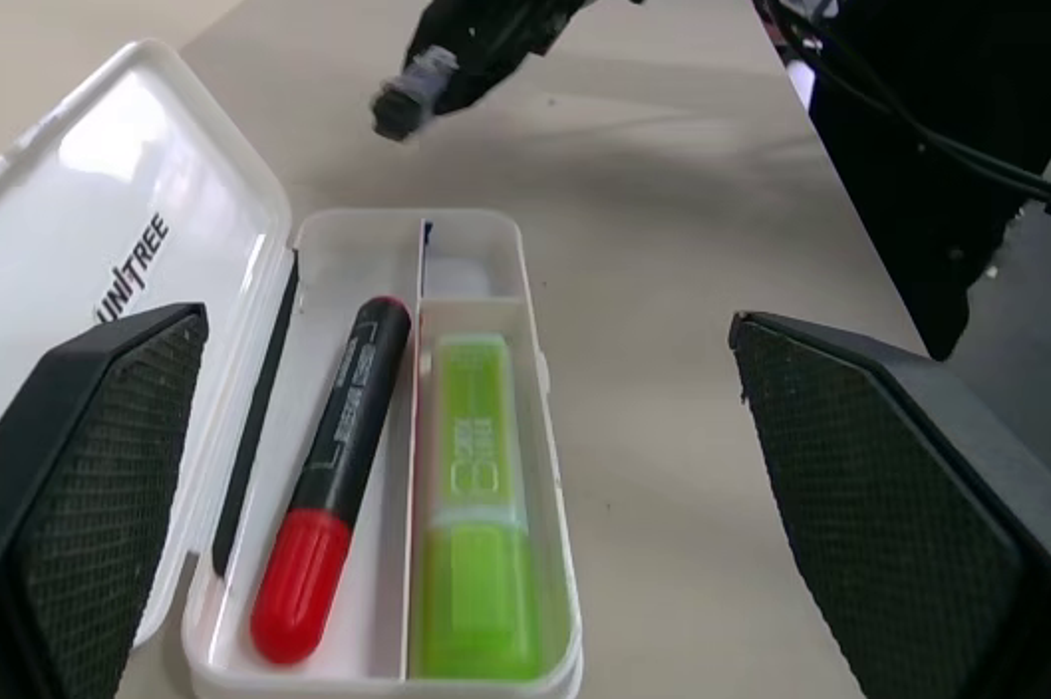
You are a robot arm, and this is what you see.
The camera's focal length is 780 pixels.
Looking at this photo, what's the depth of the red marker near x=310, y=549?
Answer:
Depth: 19.8 centimeters.
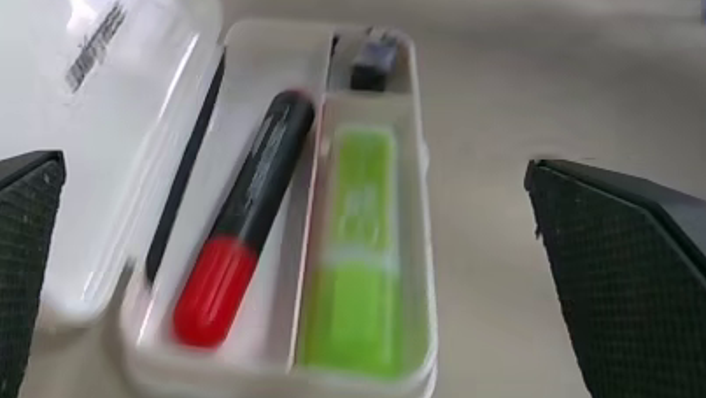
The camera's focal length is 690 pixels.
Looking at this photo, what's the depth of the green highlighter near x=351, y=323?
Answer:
Depth: 20.2 centimeters.
